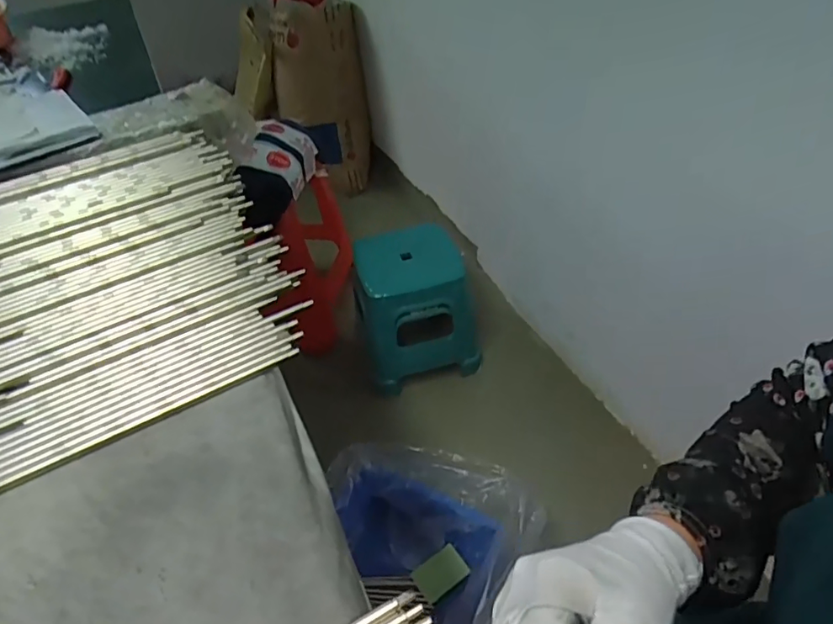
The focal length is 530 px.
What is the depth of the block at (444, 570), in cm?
97.1
